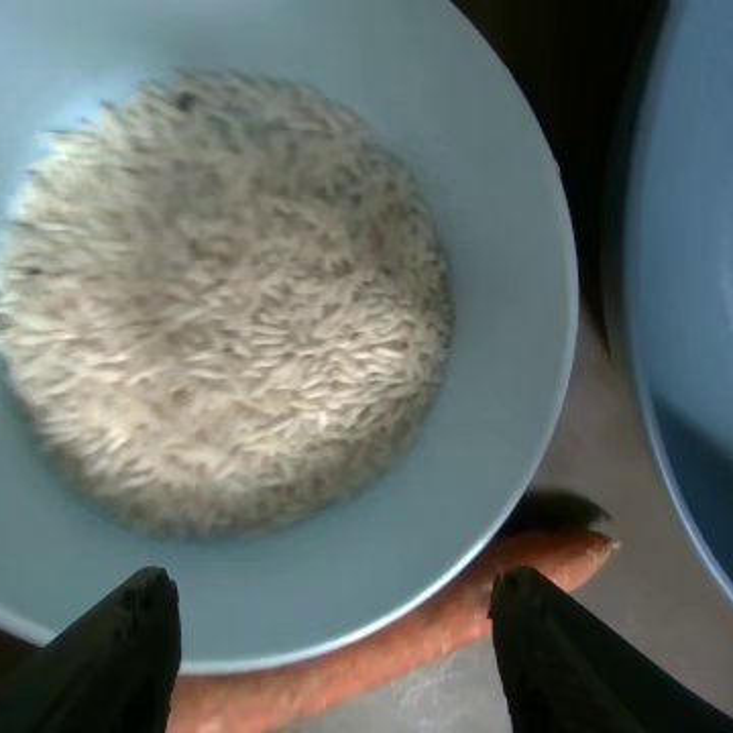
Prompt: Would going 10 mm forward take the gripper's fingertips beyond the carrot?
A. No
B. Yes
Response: A. No

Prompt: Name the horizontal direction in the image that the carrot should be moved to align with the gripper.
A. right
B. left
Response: A. right

